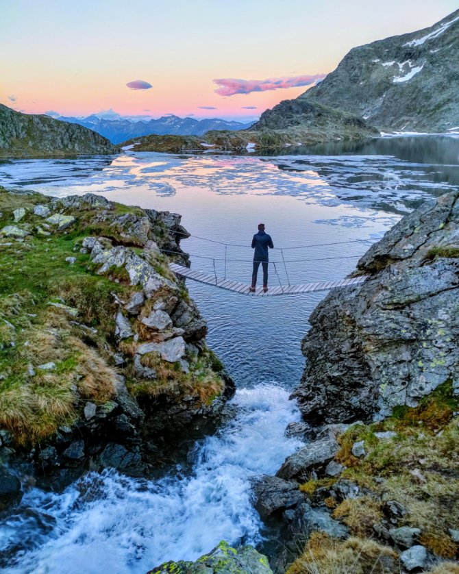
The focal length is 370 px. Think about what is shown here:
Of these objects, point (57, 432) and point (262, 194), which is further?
point (262, 194)

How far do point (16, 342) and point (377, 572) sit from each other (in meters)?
12.0

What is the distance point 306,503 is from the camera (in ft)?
31.3

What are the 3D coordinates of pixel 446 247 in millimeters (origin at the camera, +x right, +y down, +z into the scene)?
(8903, -1617, 15266)

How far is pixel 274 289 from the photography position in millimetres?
19422

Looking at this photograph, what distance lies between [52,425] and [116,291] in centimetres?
704

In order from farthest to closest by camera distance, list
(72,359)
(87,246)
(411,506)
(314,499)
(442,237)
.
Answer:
1. (87,246)
2. (442,237)
3. (72,359)
4. (314,499)
5. (411,506)

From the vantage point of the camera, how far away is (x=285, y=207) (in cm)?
4728

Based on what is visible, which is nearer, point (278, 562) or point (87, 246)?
point (278, 562)

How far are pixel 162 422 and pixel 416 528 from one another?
355 inches

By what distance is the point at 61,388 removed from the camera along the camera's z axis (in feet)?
37.2

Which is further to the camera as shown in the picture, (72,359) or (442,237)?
(442,237)

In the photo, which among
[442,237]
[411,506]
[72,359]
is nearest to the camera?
[411,506]

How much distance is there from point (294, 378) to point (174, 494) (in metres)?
8.31

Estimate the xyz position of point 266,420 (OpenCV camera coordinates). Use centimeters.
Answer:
(150, 546, 1524)

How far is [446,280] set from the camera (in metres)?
13.9

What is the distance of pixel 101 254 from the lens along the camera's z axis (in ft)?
60.8

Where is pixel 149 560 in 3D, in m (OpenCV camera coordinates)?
(-1.99, 6.82, 9.27)

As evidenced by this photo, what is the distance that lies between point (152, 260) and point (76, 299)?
420 cm

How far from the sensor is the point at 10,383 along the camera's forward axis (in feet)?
36.3

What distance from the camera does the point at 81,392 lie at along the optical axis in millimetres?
11656

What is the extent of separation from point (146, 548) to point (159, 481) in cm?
209

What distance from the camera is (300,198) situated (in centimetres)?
5225
